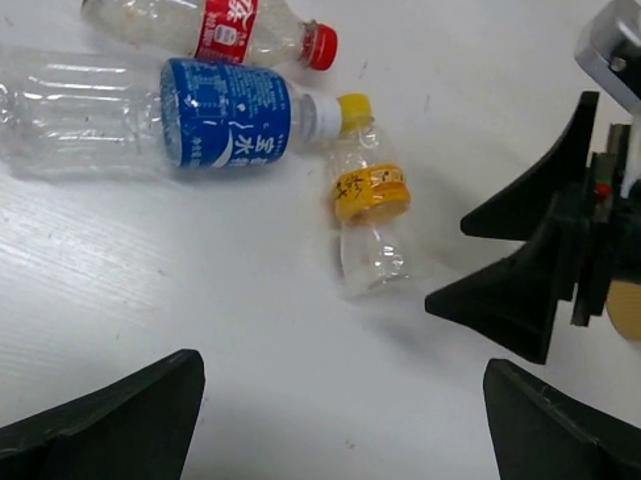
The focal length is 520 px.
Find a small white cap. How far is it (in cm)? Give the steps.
Location: (328, 109)
Endpoints: (323, 96), (327, 140)
Apparent span = √((327 - 323)² + (140 - 96)²) = 44 px
Physical span ≈ 3.0 cm
Distance from the camera = focal length · physical span / apparent span = 520 · 3.0 / 44 = 35.5 cm
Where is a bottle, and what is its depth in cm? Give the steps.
Location: (246, 26)
Endpoints: (82, 15), (335, 32)
Apparent span = √((335 - 82)² + (32 - 15)²) = 254 px
Physical span ≈ 15.8 cm
Distance from the camera = focal length · physical span / apparent span = 520 · 15.8 / 254 = 32.3 cm
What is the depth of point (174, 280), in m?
0.35
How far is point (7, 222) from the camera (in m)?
0.30
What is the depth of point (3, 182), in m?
0.30
